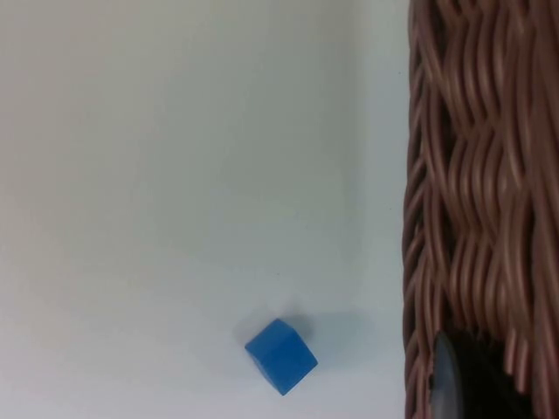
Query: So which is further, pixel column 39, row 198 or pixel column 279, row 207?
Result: Pixel column 279, row 207
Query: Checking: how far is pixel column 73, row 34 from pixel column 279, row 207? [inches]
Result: 6.1 inches
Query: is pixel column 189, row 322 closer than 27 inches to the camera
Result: Yes
